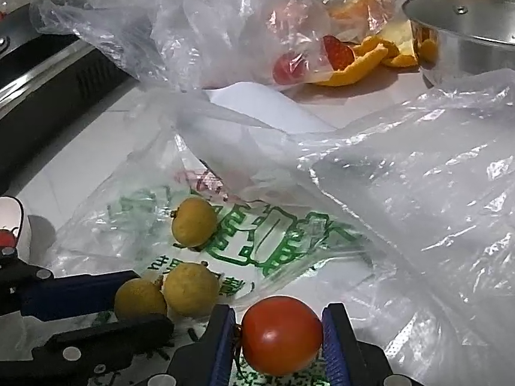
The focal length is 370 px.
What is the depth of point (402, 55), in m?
0.29
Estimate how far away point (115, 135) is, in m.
0.34
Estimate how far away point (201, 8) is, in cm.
26.4
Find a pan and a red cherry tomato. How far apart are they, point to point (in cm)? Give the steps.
Pan: at (24, 70), depth ~ 35.4 cm
Red cherry tomato: at (281, 334), depth ~ 11.2 cm
Difference across the image ~ 38.5 cm
Depth difference = 35.4 - 11.2 = 24.2 cm
Distance = sqrt(difference across the image**2 + depth difference**2) = sqrt(38.5**2 + 24.2**2) = 45.5 cm
